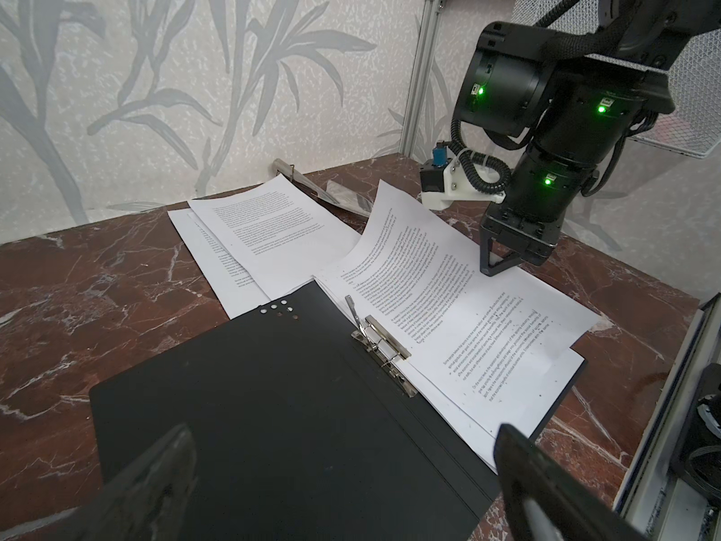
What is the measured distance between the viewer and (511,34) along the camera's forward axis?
22.7 cm

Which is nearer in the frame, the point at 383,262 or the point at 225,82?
the point at 383,262

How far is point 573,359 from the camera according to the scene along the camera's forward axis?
398 millimetres

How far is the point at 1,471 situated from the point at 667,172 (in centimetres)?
93.5

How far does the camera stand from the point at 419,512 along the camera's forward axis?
25.7 cm

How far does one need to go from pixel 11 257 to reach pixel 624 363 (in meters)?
0.851

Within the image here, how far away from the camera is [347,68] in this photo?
704mm

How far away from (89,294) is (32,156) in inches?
9.63

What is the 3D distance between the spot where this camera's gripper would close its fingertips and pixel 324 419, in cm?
22.8

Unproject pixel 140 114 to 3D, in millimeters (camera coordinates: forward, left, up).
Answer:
(495, 376, 249)

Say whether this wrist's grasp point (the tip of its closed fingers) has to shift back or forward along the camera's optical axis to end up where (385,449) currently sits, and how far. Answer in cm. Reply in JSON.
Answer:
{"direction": "forward", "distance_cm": 19.5}

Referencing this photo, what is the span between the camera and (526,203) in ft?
0.938

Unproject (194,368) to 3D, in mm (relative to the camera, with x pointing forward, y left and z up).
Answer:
(322, 182, -100)

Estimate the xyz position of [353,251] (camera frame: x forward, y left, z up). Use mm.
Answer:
(503, 14, 30)

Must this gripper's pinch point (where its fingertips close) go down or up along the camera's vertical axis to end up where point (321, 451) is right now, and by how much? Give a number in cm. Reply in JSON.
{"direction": "down", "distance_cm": 10.6}

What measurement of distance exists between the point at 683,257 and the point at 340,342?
63.1 centimetres

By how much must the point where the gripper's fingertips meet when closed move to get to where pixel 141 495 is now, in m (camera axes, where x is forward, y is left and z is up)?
(-0.026, 0.045, 0.001)

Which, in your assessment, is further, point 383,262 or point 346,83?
point 346,83

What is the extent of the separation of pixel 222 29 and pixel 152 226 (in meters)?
0.344

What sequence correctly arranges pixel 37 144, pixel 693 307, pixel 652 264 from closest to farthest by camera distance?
pixel 37 144, pixel 693 307, pixel 652 264

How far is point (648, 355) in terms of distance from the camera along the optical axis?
426 millimetres

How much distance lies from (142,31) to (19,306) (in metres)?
0.410

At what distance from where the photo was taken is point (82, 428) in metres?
0.266

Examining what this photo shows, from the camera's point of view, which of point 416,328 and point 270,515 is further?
point 416,328

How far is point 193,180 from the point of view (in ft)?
1.964

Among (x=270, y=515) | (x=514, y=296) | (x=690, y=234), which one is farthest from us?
(x=690, y=234)

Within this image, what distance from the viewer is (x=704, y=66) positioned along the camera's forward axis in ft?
1.437
